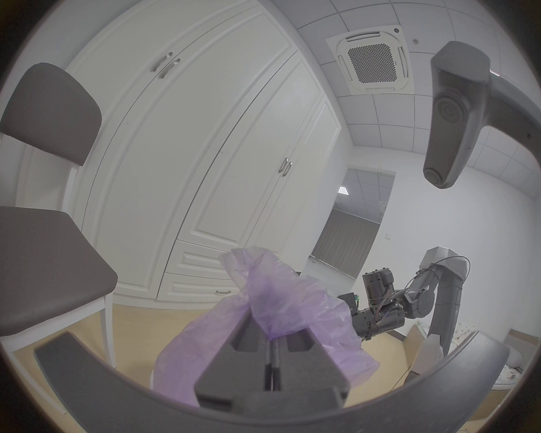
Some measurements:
Q: Am I right that the spot at (161, 217) is closer to the camera than the spot at (396, 255), or not? Return JSON.
A: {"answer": true}
Q: I'm checking: the spot at (391, 202) further than 0.83 metres from the camera? Return JSON.
A: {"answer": true}
Q: Determine whether the spot at (404, 171) is located at a distance greater than 1 metre from the camera. Return JSON.
A: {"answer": true}
Q: Under 7 metres from the camera, the spot at (385, 193)? Return JSON.
A: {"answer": true}
Q: Give the 3D distance separating the spot at (349, 91) and the spot at (385, 193). Report lengths in m. Return JSON.
A: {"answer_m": 3.08}
Q: distance from camera to the spot at (349, 91) in m? Return JSON.
A: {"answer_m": 1.57}
Q: Distance from camera to the spot at (347, 122): does it exceed 5.1 metres? Return JSON.
A: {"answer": false}
Q: Determine the distance from the spot at (347, 122) to the spot at (396, 255). Report lengths in m. Return JSON.
A: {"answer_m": 2.35}
